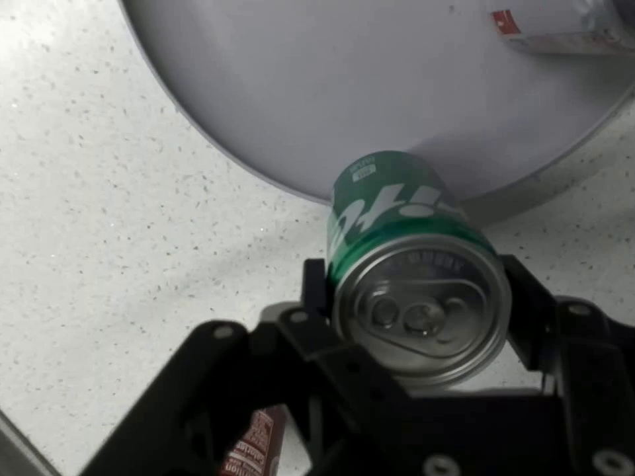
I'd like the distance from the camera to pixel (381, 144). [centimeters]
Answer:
Approx. 25.3 cm
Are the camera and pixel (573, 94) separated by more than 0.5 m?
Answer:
No
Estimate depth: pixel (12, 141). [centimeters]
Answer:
Approx. 26.8 cm
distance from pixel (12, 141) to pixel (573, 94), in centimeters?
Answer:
Approx. 29.4 cm
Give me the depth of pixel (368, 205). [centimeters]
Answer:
Approx. 16.5 cm
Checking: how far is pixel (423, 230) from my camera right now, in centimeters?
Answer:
Approx. 14.1 cm
